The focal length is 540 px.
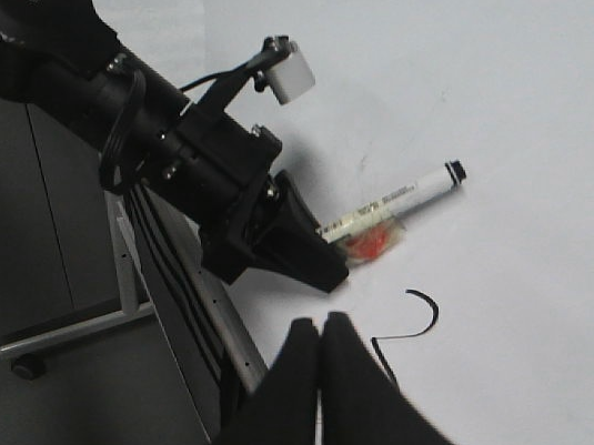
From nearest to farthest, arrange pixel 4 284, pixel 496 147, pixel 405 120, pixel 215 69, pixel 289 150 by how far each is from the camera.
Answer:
pixel 496 147 → pixel 405 120 → pixel 289 150 → pixel 215 69 → pixel 4 284

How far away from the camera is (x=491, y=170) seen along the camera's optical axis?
33.0 cm

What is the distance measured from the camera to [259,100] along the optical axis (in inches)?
19.41

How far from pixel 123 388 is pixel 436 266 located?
1.056m

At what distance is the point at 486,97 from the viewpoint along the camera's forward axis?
351mm

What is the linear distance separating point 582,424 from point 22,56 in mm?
325

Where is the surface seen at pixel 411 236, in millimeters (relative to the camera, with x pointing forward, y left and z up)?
(347, -74, -9)

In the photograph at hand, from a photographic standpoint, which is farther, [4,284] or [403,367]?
[4,284]

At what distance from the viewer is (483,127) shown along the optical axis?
344mm

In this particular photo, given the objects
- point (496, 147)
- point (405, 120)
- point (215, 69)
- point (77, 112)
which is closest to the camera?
point (77, 112)

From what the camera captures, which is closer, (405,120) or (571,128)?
(571,128)

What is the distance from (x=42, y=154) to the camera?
107.5 centimetres

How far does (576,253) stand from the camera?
284 mm

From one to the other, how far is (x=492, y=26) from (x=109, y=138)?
0.262 meters

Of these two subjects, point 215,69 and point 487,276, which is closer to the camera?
point 487,276

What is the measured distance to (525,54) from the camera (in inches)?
13.55

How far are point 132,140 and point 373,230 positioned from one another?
0.156m

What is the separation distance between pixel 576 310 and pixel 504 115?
12.9 centimetres

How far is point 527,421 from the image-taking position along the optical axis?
0.271 metres

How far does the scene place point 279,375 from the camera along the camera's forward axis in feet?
0.288

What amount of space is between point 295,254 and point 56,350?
45.22 inches

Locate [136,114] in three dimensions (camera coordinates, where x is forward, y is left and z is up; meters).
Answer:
(0.288, 0.084, 0.056)

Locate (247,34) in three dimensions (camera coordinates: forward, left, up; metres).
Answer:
(0.539, 0.049, 0.186)
